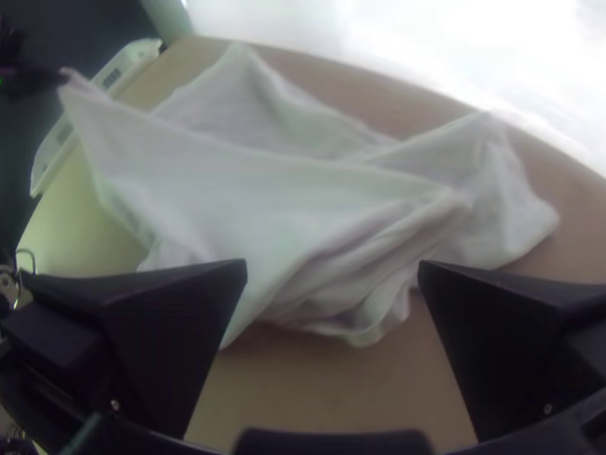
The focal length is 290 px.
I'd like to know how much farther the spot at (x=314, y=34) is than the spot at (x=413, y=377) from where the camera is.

About 42.9 centimetres

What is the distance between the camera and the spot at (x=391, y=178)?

About 24.8 centimetres

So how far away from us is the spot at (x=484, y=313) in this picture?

About 6.3 centimetres

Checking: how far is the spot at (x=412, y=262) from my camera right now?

About 22.6 centimetres

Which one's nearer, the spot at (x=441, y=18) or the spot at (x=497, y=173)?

The spot at (x=497, y=173)

